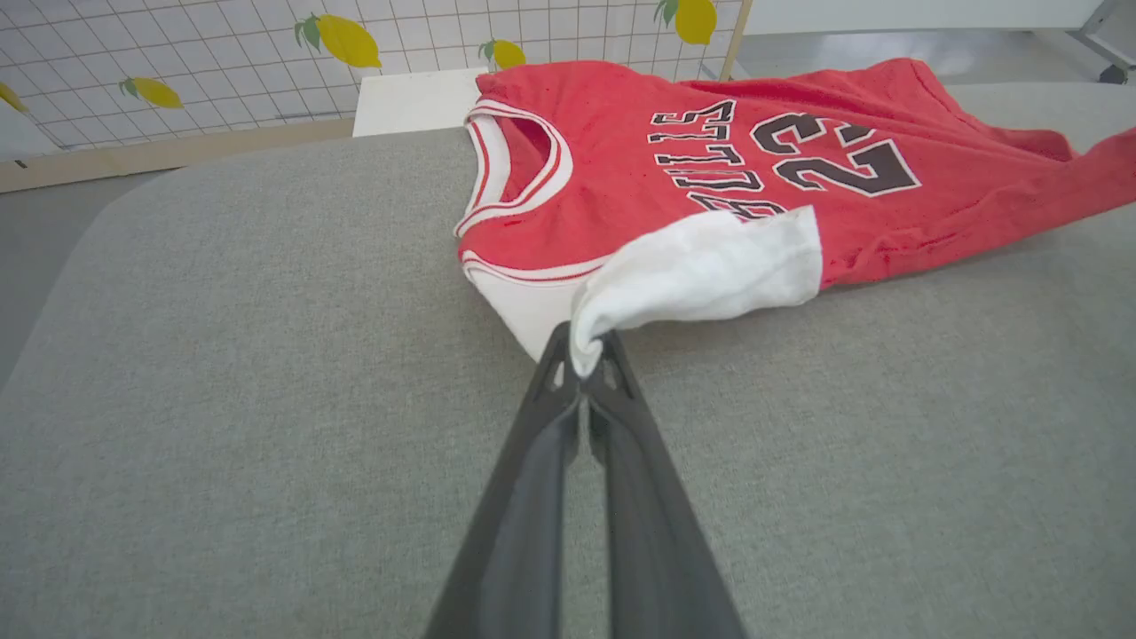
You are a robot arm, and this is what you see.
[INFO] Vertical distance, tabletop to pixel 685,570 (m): 0.139
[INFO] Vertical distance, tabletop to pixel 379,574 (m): 0.000
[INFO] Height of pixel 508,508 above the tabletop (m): 0.136
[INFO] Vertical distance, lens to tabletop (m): 0.203
